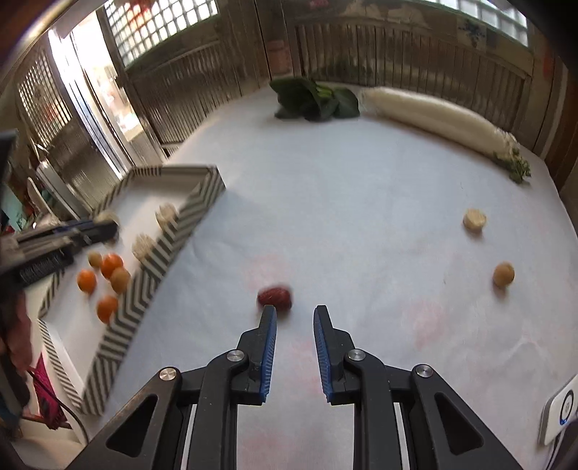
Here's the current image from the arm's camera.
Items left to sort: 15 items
(1) Using depth, how far is point x=475, y=206 from point x=135, y=407? Give it in cm. Just the number.
Solution: 34.0
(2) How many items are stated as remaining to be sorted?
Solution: 15 items
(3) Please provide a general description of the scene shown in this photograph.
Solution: A gripper is positioned over a pale tabletop on which several small rounded items, a long root vegetable and a leafy item are spread out. On the left stands an open tray with a striped rim, holding a number of small rounded pieces. Slatted railings or chair backs are visible behind the table.
(4) If you stretched a string from the point seen at x=474, y=219 straight to point x=322, y=420, how long would it be? Give it in cm. Just the number.
Solution: 24.2
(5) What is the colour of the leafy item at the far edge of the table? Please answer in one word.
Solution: Green
(6) Which lies at a shorter distance from the camera: point x=135, y=407 or point x=213, y=315?
Solution: point x=135, y=407
(7) Please tell me the depth of the point seen at x=474, y=219 as seen from the camera. Give it in cm. Just the number.
Solution: 17.9
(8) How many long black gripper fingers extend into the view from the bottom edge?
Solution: Two fingers
